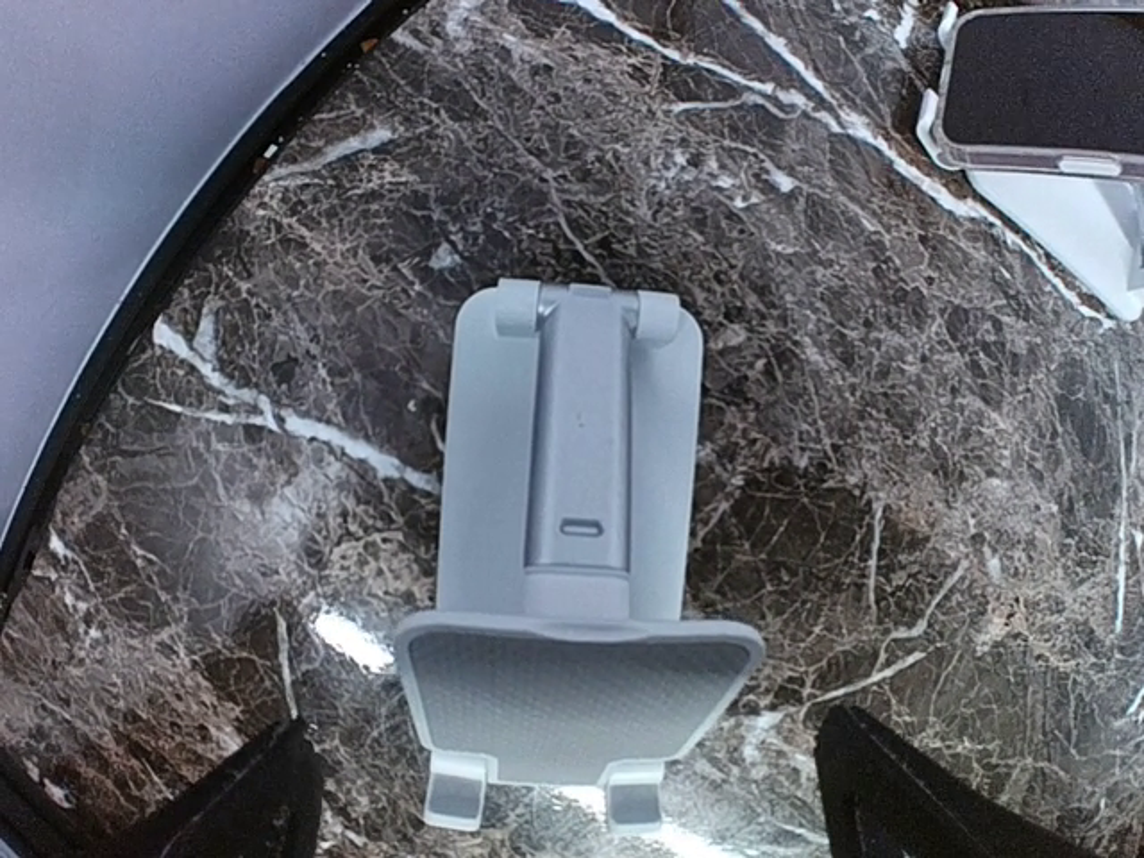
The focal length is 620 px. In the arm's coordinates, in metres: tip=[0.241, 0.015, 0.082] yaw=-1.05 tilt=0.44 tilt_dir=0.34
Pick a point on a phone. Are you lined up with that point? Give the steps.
Phone: at (1043, 84)
Spot straight below the gripper: (563, 713)
Offset right in the image ≈ 0.155 m
Offset up in the image ≈ 0.160 m
Image right, in the arm's axes = (cos(yaw), sin(yaw)) = (cos(-1.05), sin(-1.05)) = (0.498, -0.867)
Image up, in the arm's axes = (-sin(yaw), cos(yaw)) = (0.867, 0.498)
Move = offset right × image right + offset up × image up = 0.155 × (0.498, -0.867) + 0.160 × (0.867, 0.498) = (0.216, -0.055) m
Target = tip + move = (0.241, 0.015) + (0.216, -0.055) = (0.457, -0.040) m
Length of the move = √(0.216² + (-0.055)²) = 0.223 m
Lined up (within 0.02 m)? 0.223 ≥ 0.02, so no
